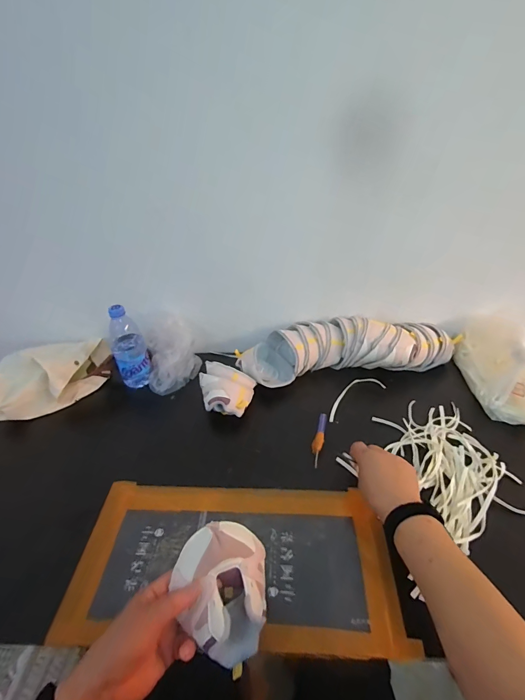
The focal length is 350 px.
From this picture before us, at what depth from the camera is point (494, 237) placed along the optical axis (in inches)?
29.45

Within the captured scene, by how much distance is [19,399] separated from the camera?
0.710m

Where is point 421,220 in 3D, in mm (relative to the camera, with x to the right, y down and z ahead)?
(343, -280, 746)

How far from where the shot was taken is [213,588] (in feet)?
1.246

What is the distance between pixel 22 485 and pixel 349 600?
24.90 inches

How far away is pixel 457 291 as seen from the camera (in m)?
0.796

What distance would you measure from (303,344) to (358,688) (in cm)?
58.5

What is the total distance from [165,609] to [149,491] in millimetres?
245

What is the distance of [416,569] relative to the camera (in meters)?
0.378

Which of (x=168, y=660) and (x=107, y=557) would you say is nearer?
(x=168, y=660)

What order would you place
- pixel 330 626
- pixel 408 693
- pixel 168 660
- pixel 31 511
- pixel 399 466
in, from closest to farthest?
pixel 168 660 < pixel 330 626 < pixel 399 466 < pixel 31 511 < pixel 408 693

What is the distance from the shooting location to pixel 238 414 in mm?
682

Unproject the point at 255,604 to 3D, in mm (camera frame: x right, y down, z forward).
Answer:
(-8, 281, 384)

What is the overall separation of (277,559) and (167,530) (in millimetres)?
172

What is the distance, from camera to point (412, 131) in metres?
0.652

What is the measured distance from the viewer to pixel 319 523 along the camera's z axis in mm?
524

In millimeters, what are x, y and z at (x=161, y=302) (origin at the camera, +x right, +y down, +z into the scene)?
(-232, -110, 797)

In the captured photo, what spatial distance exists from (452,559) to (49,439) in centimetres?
75.3

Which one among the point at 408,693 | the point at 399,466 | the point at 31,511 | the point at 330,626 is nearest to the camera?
the point at 330,626

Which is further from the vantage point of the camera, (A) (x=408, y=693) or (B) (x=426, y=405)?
(A) (x=408, y=693)

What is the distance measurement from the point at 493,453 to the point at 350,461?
0.240 m

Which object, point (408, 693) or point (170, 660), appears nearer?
point (170, 660)

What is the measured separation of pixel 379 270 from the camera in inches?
31.52
